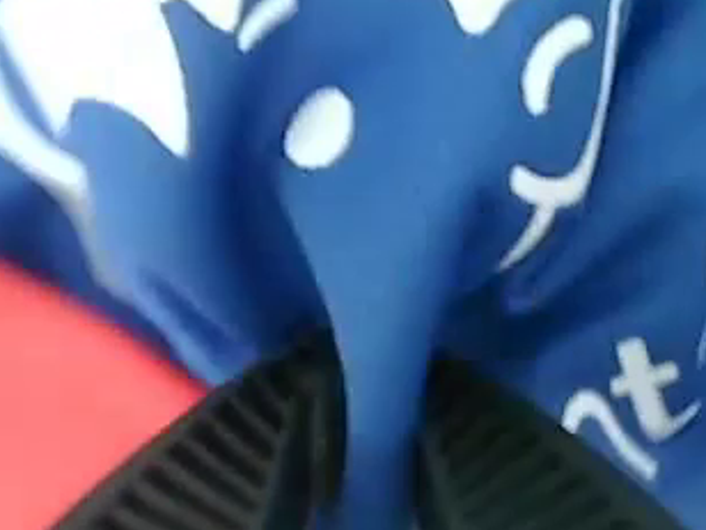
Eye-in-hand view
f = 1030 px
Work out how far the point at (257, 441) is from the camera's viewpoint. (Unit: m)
Around 0.110 m
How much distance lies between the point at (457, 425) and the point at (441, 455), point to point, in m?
Around 0.005 m
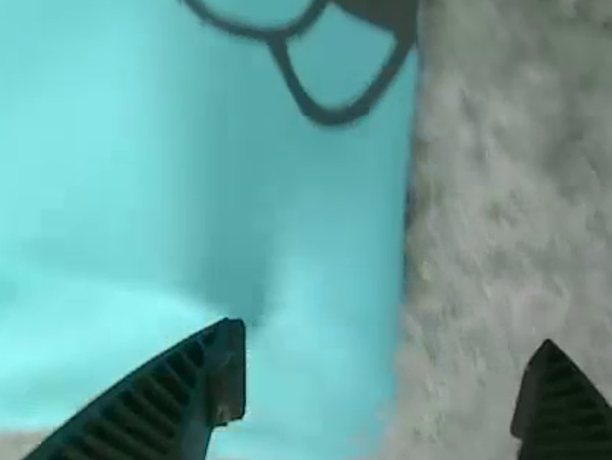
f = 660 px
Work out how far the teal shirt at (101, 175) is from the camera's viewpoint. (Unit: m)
Around 0.144 m
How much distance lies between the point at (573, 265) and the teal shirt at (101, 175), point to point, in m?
Around 0.112 m
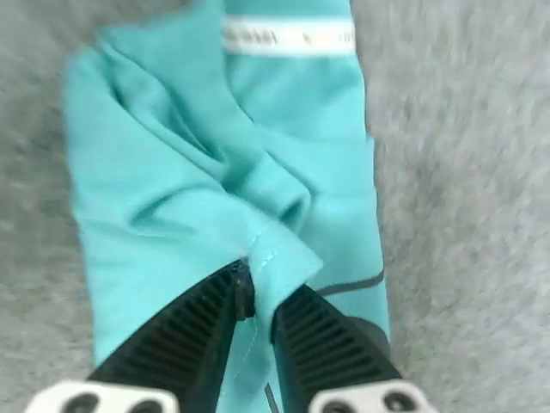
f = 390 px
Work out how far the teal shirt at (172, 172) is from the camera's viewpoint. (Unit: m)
Around 0.129 m
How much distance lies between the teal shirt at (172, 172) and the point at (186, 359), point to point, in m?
Around 0.064 m
